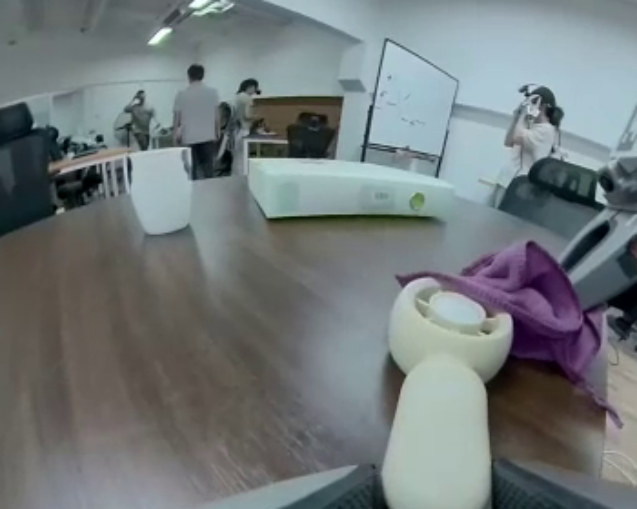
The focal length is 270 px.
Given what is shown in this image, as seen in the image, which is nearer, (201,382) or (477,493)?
(477,493)

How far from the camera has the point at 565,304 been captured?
0.128 meters

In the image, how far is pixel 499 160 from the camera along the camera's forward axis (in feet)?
8.748

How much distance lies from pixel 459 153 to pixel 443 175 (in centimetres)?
33.6

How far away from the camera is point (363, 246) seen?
33.0cm

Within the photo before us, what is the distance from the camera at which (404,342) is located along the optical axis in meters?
0.116

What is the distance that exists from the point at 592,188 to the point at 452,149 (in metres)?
2.443

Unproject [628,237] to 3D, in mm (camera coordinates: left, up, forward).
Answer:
(-188, 27, 105)

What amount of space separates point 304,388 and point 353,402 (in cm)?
2.8

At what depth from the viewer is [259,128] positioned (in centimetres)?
432.5

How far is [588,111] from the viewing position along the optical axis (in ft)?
6.014

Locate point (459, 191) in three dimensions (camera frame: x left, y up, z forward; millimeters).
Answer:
(-1630, 844, 3112)

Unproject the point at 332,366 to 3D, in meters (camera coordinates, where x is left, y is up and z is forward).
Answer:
(-0.005, -0.064, 0.155)

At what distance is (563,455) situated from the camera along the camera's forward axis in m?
0.076

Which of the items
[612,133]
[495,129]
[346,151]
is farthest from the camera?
[346,151]

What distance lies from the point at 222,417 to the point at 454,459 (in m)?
0.111

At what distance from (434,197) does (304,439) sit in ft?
1.467

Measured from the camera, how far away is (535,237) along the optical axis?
1.599 feet

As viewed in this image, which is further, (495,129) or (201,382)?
(495,129)

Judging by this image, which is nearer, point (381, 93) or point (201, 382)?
point (201, 382)

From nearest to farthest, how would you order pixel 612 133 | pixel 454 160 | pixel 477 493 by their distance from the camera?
pixel 477 493, pixel 612 133, pixel 454 160

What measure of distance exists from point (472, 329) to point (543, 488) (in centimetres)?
7.5

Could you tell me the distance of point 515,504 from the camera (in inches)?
1.71
